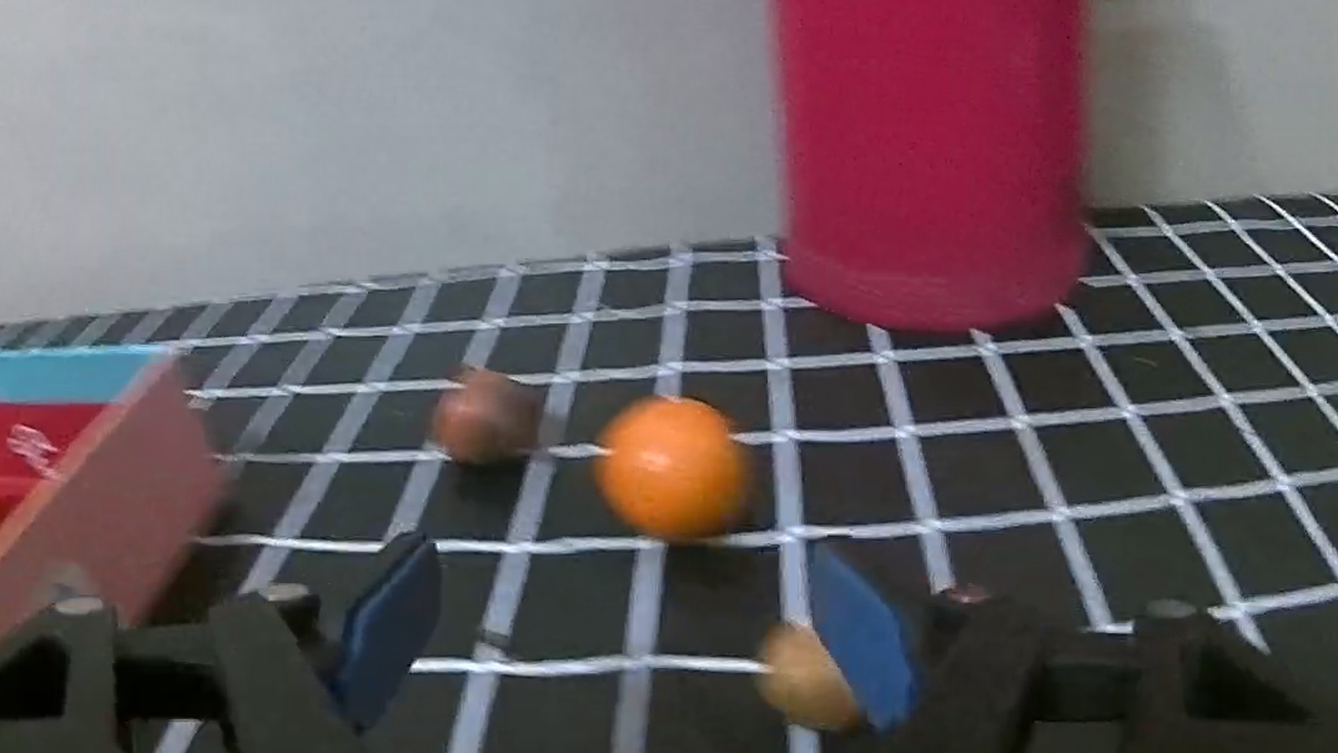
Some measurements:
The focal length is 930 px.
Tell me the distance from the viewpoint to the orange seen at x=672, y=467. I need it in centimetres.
Roughly 23.4 centimetres from the viewpoint.
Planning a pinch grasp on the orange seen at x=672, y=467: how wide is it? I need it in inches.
About 1.6 inches across.
